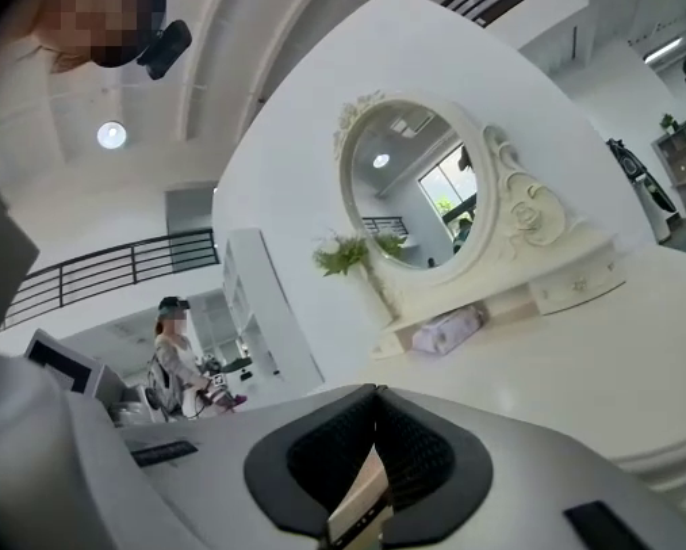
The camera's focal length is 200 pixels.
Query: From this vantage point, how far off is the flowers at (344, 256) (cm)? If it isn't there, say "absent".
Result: 64.4
